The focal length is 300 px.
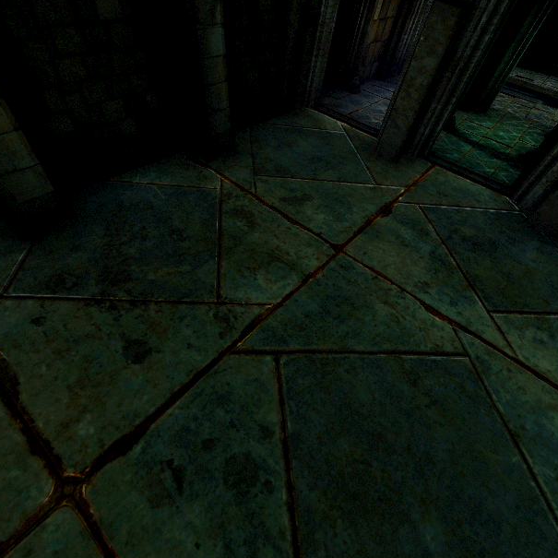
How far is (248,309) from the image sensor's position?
3.61 meters

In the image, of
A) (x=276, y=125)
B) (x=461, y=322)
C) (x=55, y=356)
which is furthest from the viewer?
(x=276, y=125)

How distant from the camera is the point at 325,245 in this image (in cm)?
454

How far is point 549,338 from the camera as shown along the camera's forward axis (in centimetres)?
393

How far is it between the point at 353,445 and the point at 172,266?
297 cm

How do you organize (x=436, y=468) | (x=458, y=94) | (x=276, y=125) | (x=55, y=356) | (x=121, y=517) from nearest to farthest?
1. (x=121, y=517)
2. (x=436, y=468)
3. (x=55, y=356)
4. (x=458, y=94)
5. (x=276, y=125)

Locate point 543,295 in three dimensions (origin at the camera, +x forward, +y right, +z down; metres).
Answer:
(4.45, 3.91, 0.25)

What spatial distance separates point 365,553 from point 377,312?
7.87 ft

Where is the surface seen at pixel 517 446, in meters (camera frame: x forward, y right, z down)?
(2.98, 2.39, 1.68)

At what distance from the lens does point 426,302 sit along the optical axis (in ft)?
13.4

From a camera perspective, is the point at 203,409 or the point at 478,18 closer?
the point at 203,409

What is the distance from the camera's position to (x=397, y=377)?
10.8ft

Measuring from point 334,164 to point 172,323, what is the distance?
4674 millimetres

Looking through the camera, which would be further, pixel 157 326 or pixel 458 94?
pixel 458 94

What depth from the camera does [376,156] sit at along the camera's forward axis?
667cm

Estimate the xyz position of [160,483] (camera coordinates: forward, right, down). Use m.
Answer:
(2.39, -0.98, 1.70)

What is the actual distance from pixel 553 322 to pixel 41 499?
19.8ft

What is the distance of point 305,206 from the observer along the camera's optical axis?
513 cm

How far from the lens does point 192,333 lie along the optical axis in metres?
3.30

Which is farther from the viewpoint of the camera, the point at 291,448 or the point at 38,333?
the point at 38,333

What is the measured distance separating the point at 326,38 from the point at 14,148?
6737mm

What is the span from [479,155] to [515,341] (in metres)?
6.05

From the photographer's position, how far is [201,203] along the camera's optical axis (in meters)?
4.82
